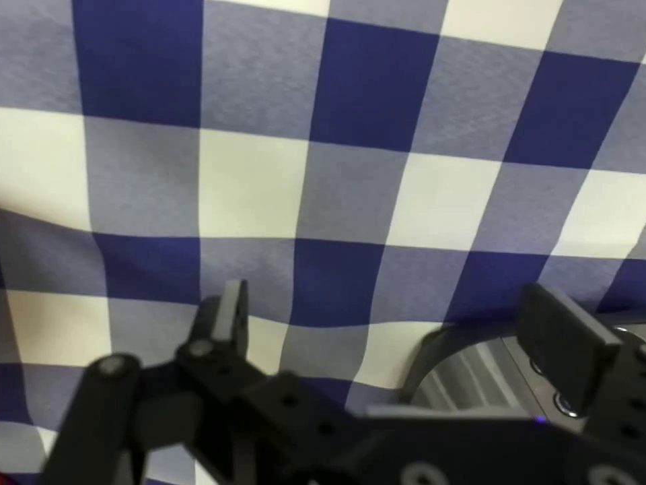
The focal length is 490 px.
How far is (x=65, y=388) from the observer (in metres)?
0.23

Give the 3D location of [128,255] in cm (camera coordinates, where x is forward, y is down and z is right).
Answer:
(20.1, 0.5, -8.1)

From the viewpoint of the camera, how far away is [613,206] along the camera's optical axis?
23.3 cm

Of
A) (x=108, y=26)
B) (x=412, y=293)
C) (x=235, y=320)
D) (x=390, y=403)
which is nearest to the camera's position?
(x=235, y=320)

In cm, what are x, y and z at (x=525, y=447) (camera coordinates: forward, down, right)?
(9.2, 3.7, 3.6)

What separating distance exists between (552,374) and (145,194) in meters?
0.15

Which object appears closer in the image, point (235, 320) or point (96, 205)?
point (235, 320)

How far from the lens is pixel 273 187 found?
0.20 metres

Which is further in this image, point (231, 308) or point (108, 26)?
point (108, 26)

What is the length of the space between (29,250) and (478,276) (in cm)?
19.7

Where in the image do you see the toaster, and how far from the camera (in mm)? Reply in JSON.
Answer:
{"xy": [472, 380], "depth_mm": 213}

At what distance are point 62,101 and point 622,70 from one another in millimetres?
208

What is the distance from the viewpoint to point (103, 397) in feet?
0.31

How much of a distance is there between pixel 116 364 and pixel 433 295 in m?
0.17

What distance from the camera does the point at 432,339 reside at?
24.9 cm

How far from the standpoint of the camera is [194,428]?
4.46 inches

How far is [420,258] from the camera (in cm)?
22.8

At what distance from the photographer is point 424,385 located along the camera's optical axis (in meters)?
0.23
